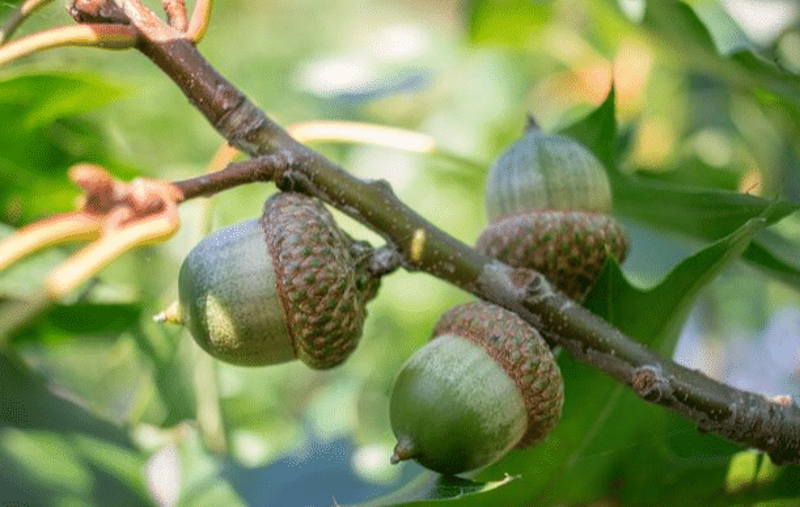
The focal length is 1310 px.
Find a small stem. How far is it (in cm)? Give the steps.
Position in the image: (232, 176)
Opposite edges: (181, 190), (287, 160)
Size in pixels = √((287 − 181)² + (190 − 160)²) = 110 px
Actual size ≈ 1.1 cm
Distance from the camera = focal length × actual size ÷ size in pixels = 1310 × 1.1 ÷ 110 = 13.1 cm
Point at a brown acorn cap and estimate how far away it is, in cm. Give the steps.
Position in the image: (314, 278)
Opposite edges: (290, 193), (338, 363)
Size in pixels = √((338 − 290)² + (363 − 193)²) = 177 px
Actual size ≈ 1.9 cm
Distance from the camera = focal length × actual size ÷ size in pixels = 1310 × 1.9 ÷ 177 = 14.1 cm
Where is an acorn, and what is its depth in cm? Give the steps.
Position in the image: (275, 287)
Opposite edges: (163, 316), (369, 274)
Size in pixels = √((369 − 163)² + (316 − 274)²) = 210 px
Actual size ≈ 2.2 cm
Distance from the camera = focal length × actual size ÷ size in pixels = 1310 × 2.2 ÷ 210 = 13.7 cm
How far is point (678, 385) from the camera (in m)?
0.138
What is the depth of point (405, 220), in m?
0.141
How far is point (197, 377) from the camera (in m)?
0.197
